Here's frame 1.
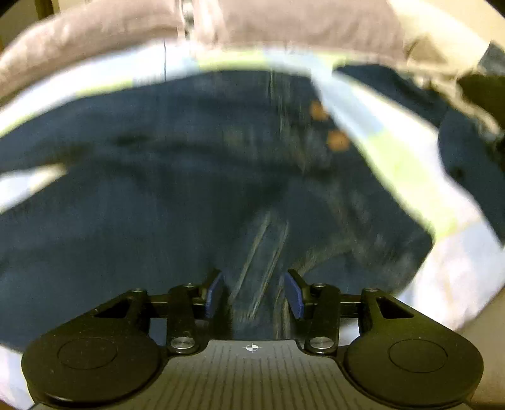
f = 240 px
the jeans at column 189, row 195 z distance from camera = 8 in
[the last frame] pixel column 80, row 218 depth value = 7 in
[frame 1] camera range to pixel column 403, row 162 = 11 in
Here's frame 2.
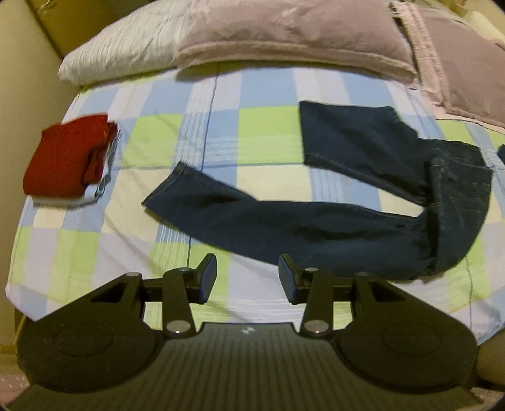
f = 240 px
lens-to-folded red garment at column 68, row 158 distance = 17 in
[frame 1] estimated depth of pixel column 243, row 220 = 8 in
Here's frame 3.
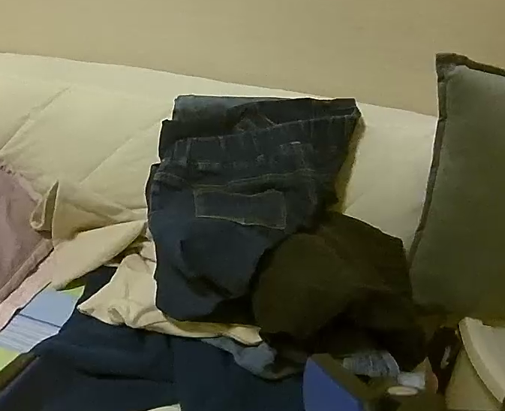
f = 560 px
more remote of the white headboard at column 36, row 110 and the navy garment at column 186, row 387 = the white headboard
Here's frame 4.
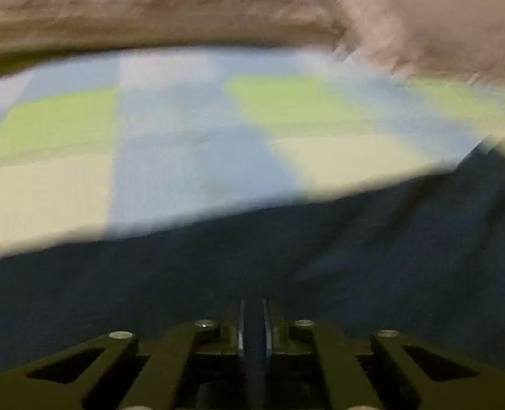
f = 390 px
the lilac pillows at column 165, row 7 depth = 23 in
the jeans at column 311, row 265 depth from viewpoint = 7 in
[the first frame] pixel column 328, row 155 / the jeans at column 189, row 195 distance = 6 in
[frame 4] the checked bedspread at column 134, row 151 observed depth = 13 in
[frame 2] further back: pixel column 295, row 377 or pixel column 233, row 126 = pixel column 233, row 126
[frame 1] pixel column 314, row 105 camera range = 13 in
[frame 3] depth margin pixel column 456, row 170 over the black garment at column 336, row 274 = 5 in
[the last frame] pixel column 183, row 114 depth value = 16 in
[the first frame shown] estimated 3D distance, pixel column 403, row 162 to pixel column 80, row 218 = 16 in
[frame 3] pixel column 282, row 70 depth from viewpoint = 41 in
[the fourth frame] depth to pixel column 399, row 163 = 14 in
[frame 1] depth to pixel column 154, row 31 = 18 in
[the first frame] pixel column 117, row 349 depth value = 2 in
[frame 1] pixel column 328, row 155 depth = 10 in
